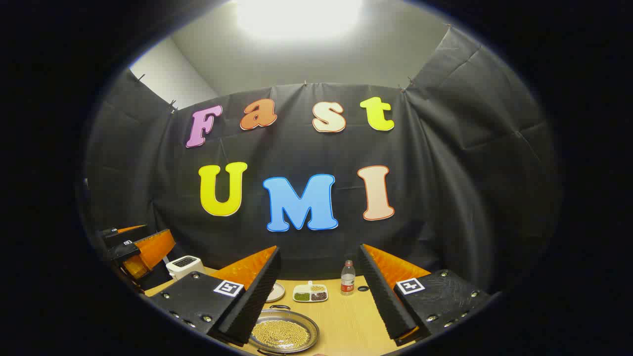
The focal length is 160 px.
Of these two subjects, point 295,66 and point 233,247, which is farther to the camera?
point 295,66

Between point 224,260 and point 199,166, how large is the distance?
63.8cm

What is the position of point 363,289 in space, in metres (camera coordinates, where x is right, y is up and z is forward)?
(0.223, -0.584, 0.567)

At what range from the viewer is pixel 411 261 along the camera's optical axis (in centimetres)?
69.9

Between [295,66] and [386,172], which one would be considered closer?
[386,172]

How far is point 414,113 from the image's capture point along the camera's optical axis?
0.804 metres

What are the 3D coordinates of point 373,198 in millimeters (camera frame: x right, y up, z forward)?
(283, -94, 754)

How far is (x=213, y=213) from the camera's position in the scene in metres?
0.720

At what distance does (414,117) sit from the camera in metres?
0.797

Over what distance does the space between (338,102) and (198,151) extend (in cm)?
93.0

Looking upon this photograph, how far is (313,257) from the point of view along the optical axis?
2.331 ft

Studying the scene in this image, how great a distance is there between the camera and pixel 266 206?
741 millimetres

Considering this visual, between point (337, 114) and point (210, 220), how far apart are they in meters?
0.988

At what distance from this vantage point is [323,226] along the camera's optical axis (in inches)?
28.62

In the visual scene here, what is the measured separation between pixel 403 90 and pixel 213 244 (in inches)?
67.92

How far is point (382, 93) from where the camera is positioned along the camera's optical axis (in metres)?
0.861

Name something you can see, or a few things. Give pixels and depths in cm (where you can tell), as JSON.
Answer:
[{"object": "toaster", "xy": [185, 266]}, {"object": "divided dish", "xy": [310, 292], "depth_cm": 56.0}, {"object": "bottle", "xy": [347, 278], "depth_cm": 54.7}, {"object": "pot", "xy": [283, 336]}, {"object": "wooden worktop", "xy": [346, 321]}]
